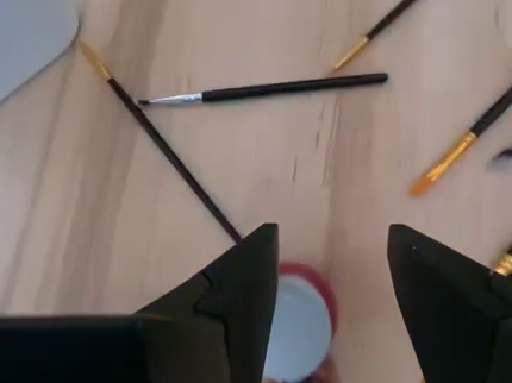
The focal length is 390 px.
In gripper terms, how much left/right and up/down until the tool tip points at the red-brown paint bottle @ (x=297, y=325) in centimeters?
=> 1.1 cm left; 3.2 cm down
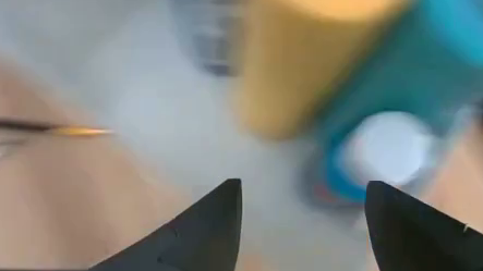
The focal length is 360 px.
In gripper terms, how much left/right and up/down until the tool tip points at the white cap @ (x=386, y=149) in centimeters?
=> 3.0 cm right; 1.2 cm up
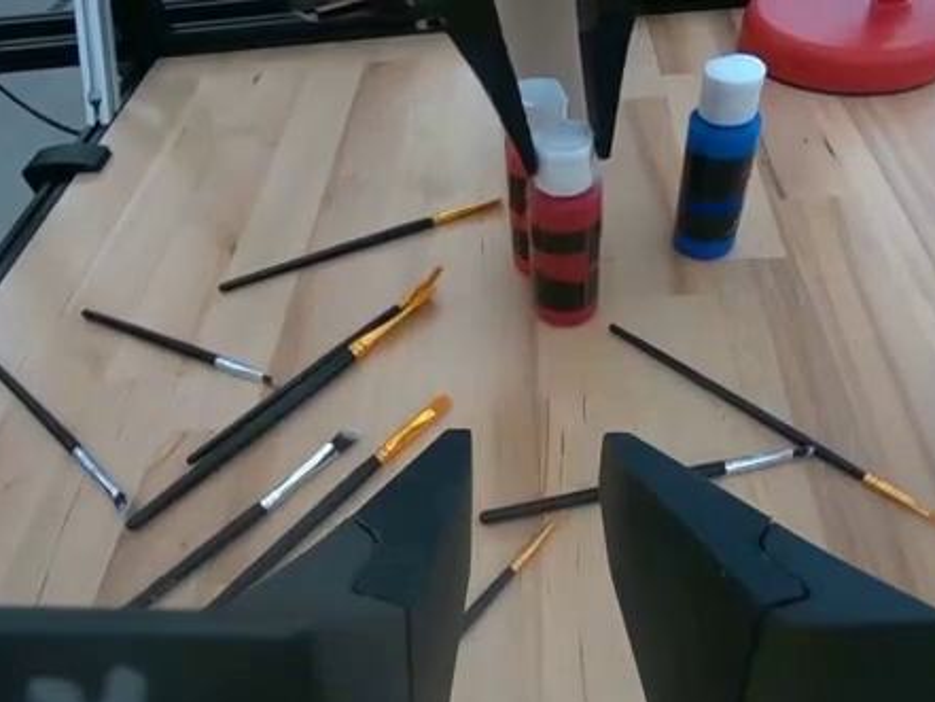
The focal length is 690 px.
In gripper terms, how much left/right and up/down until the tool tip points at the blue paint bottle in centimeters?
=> 10.3 cm right; 4.3 cm up
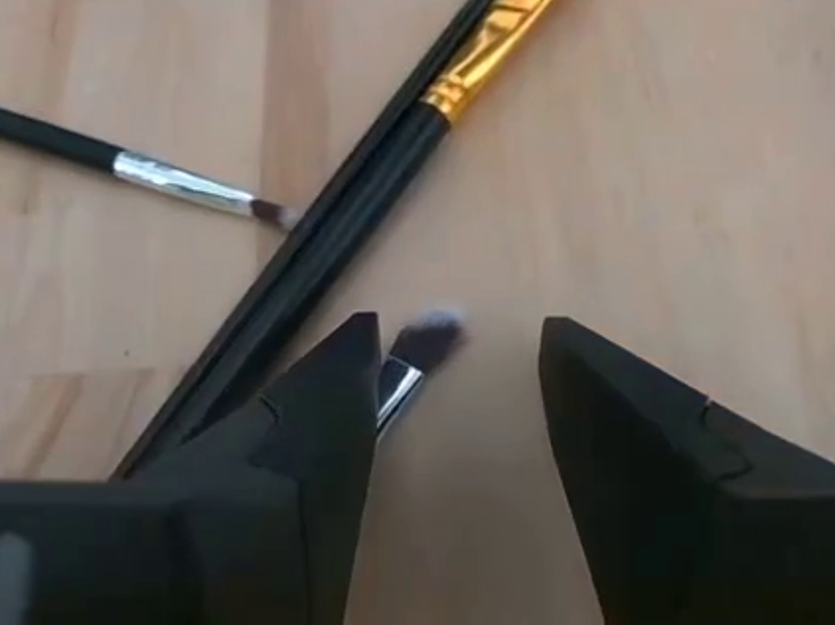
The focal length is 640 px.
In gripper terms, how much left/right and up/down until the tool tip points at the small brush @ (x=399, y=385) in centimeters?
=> 1.2 cm left; 0.1 cm down
